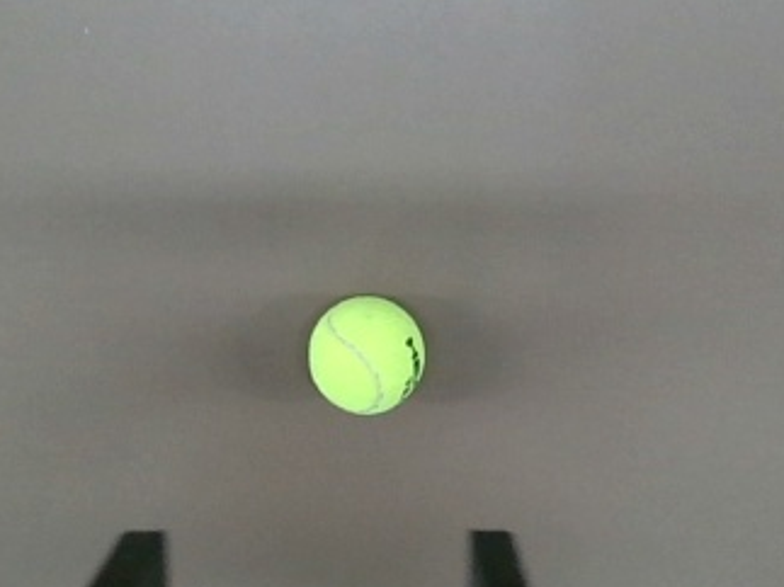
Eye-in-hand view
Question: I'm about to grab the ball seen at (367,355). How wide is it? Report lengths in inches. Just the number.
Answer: 2.5

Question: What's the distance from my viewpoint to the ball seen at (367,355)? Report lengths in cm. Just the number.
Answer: 49.9

